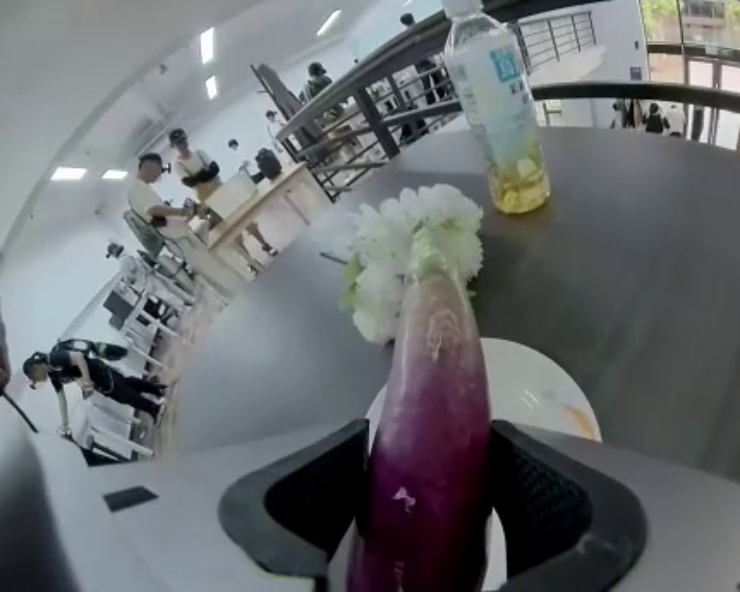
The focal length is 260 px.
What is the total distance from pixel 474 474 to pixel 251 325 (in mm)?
412

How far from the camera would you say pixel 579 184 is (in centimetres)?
21.5

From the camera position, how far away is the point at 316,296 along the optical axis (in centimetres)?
35.8

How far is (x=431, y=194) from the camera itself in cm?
21.5

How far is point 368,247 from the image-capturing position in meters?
0.205

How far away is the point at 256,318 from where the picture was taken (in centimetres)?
42.6

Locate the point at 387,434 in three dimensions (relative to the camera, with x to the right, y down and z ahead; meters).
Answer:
(0.005, 0.054, 0.094)

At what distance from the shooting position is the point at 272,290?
460mm

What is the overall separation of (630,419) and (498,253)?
175 mm

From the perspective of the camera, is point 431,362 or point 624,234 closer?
point 431,362

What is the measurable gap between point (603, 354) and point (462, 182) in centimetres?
30.7

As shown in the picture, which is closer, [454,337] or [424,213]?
[454,337]

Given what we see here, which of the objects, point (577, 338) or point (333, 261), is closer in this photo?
point (577, 338)

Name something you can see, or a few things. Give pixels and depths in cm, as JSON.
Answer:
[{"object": "purple eggplant", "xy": [430, 453], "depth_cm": 8.2}]

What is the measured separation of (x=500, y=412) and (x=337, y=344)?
178mm

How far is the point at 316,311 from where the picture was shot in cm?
33.3

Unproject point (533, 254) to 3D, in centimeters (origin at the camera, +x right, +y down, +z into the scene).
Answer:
(14.2, -3.8, 19.8)

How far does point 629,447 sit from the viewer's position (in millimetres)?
81
